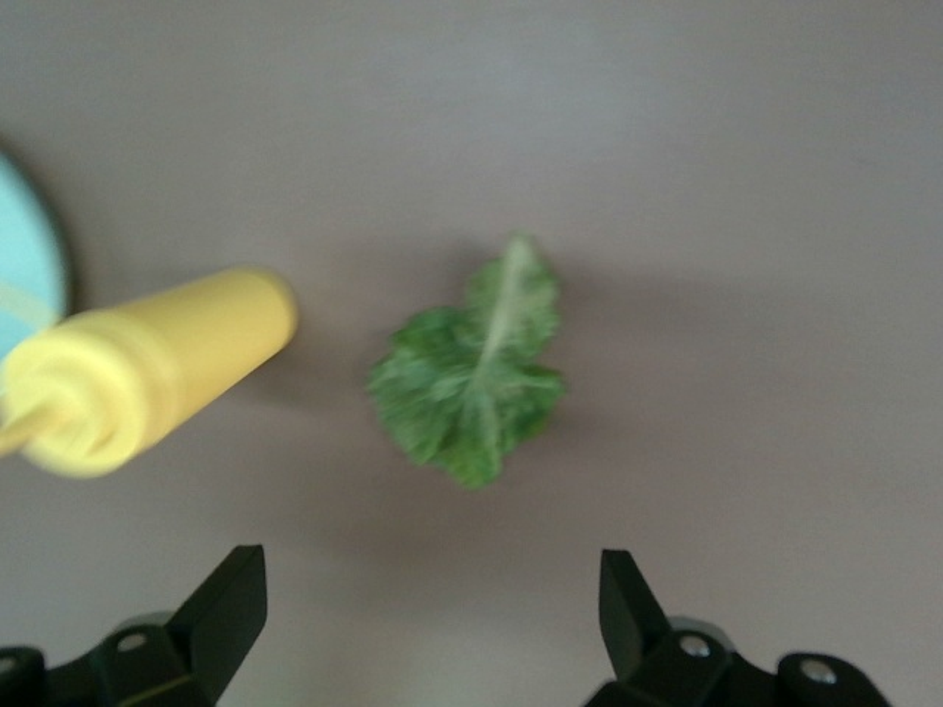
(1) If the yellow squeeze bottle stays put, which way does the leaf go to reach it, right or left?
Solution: left
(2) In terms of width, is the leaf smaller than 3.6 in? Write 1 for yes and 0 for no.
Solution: 0
